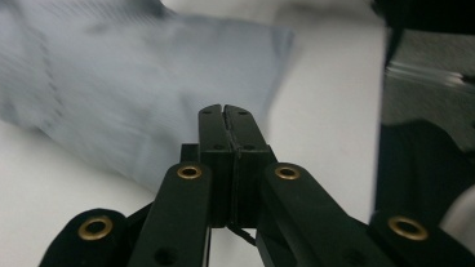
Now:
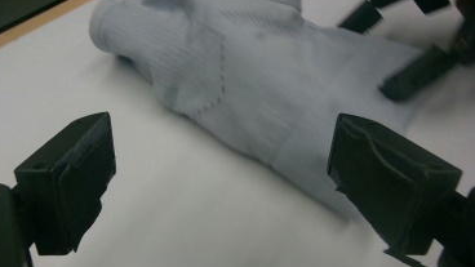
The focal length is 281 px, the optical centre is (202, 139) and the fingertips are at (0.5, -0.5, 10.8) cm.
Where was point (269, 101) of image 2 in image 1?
[112, 107]
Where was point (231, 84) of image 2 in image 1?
[65, 93]
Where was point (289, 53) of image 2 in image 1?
[137, 45]
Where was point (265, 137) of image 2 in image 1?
[117, 148]
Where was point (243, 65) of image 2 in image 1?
[73, 68]
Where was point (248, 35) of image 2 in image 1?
[76, 30]
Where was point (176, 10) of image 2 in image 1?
out of view
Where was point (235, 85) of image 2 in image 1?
[70, 94]
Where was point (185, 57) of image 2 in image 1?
[7, 65]
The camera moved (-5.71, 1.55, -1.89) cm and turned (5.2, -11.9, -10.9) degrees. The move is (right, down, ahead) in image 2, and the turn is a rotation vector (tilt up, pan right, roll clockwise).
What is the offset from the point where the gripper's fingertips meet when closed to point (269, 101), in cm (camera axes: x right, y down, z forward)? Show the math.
In image 1: (112, 107)
Lens distortion: small
With the camera's turn undone = (112, 107) rotated by (-5.2, 11.9, 10.9) degrees = (178, 123)
Disparity in x = 178 - 269 = -91 px
Pixels from centre = 178 - 202 = -24 px
Depth = (focal length * move right - pixels from centre * move ahead) / disparity = (281 * (-5.71) - (-24) * (-1.89)) / (-91) = (-1604.51 - 45.36) / (-91) = -1649.87 / (-91) = 18.1 cm
Right of the camera = (x - centre x) * depth / focal length = (269 - 202) * 18.1 / 281 = 4.3 cm
Down from the camera = (y - centre y) * depth / focal length = (101 - 139) * 18.1 / 281 = -2.4 cm
Offset = (right, down, depth) - fingertips = (4.3, -2.4, 18.1) - (0.5, -0.5, 10.8) = (3.8, -1.9, 7.3) cm
Between the fingers? no
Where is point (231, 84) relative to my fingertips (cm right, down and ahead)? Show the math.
In image 1: (65, 93)
Lens distortion: small
With the camera's turn undone = (65, 93) rotated by (-5.2, 11.9, 10.9) degrees = (140, 103)
Disparity in x = 140 - 231 = -91 px
Pixels from centre = 140 - 202 = -62 px
Depth = (focal length * move right - pixels from centre * move ahead) / disparity = (281 * (-5.71) - (-62) * (-1.89)) / (-91) = (-1604.51 - 117.18) / (-91) = -1721.69 / (-91) = 18.9 cm
Right of the camera = (x - centre x) * depth / focal length = (231 - 202) * 18.9 / 281 = 2.0 cm
Down from the camera = (y - centre y) * depth / focal length = (84 - 139) * 18.9 / 281 = -3.7 cm
Offset = (right, down, depth) - fingertips = (2.0, -3.7, 18.9) - (0.5, -0.5, 10.8) = (1.5, -3.2, 8.1) cm
Between the fingers? no
